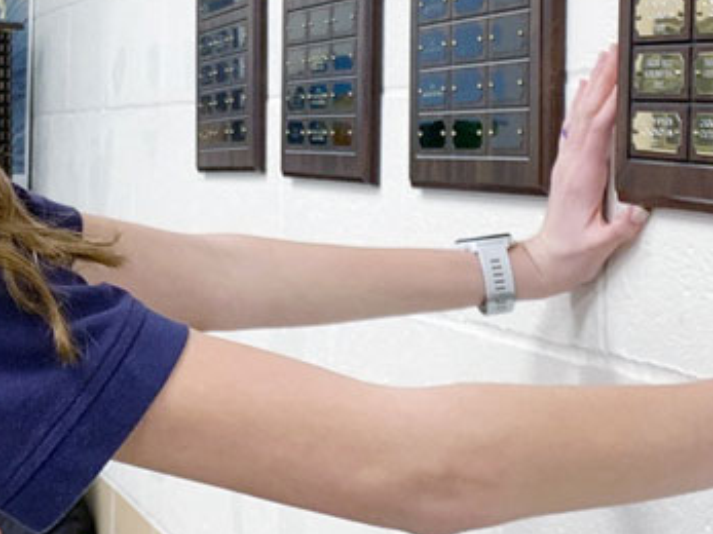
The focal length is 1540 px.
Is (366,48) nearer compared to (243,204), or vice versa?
(366,48)

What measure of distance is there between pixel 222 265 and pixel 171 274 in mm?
45

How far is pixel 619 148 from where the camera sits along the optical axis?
3.65 ft

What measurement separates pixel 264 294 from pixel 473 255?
0.18m

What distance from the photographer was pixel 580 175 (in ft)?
3.77

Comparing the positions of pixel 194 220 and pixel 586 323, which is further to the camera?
pixel 194 220

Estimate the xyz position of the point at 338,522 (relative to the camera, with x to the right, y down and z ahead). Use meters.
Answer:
(-0.02, 0.27, 1.67)

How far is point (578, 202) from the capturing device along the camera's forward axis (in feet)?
3.80

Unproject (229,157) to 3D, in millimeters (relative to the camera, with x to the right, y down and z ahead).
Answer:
(-161, -138, 1937)

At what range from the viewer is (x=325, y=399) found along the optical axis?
0.83 m

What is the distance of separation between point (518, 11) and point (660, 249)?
0.80 ft

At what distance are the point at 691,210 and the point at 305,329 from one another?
81 cm

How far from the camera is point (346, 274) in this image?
1.28m

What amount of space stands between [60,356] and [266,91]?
107 cm

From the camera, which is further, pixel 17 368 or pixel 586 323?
pixel 586 323

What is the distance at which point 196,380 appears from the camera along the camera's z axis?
0.81 metres

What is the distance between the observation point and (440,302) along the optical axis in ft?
4.09

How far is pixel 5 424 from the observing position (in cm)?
79

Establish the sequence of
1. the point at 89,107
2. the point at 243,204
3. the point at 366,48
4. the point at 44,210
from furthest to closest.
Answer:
the point at 89,107 > the point at 243,204 > the point at 366,48 > the point at 44,210

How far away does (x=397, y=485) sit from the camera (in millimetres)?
824

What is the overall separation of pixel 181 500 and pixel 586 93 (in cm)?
128

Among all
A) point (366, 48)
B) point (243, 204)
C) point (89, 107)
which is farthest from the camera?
point (89, 107)

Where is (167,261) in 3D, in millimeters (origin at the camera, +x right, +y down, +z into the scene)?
(-158, -4, 1288)
